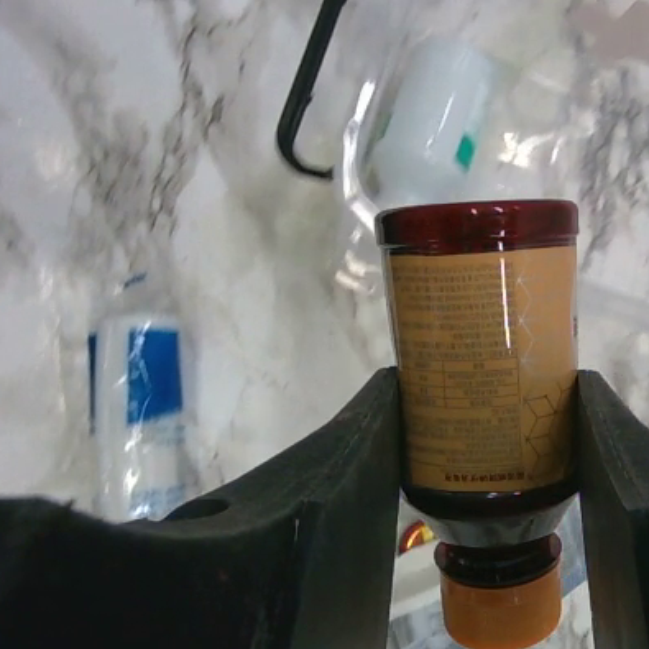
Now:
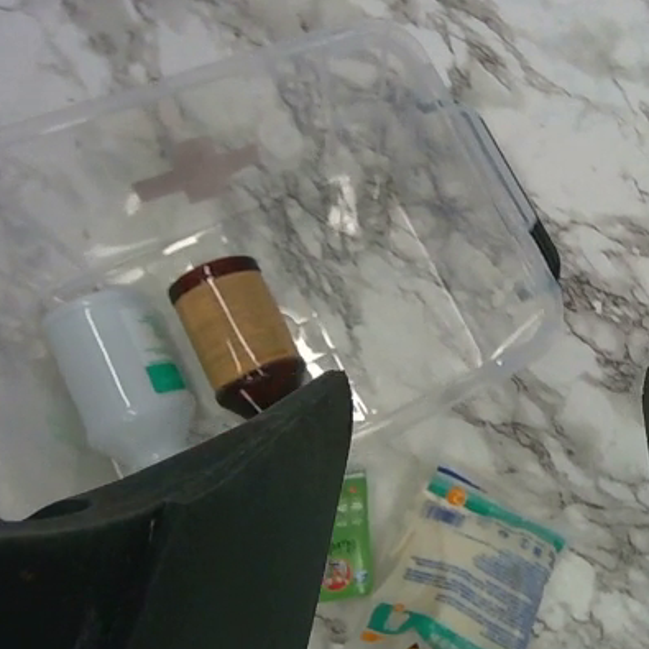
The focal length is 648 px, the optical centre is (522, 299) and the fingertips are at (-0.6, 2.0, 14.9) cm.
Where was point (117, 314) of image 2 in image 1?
[477, 84]
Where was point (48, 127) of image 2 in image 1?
out of view
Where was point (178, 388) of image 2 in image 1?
[464, 170]
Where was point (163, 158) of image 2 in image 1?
[628, 3]
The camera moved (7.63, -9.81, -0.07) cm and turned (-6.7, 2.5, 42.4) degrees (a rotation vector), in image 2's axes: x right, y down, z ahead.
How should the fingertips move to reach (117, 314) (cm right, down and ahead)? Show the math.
Match in image 1: (477, 84)
Lens distortion: small
Without the rotation = (477, 84) rotated by (6.7, -2.5, -42.4) degrees = (281, 104)
Shift in y = 104 - 314 = -210 px
Pixels from centre = 104 - 299 = -195 px
Depth = (focal length * move down - pixels from centre * move ahead) / shift = (648 * (-9.81) - (-195) * (-0.07)) / (-210) = (-6356.88 - 13.65) / (-210) = -6370.53 / (-210) = 30.3 cm
Right of the camera: about -19.2 cm
Down from the camera: about 0.7 cm
Offset = (right, down, depth) - fingertips = (-19.2, 0.7, 30.3) - (-0.6, 2.0, 14.9) = (-18.6, -1.3, 15.4) cm
Between the fingers? no
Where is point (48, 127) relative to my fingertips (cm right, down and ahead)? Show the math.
Match in image 1: out of view, so can't triangulate
Estimated depth: about 23.4 cm
Right of the camera: about -17.4 cm
Down from the camera: about -6.3 cm
Offset = (right, down, depth) - fingertips = (-17.4, -6.3, 23.4) - (-0.6, 2.0, 14.9) = (-16.8, -8.3, 8.5) cm
Between the fingers? no
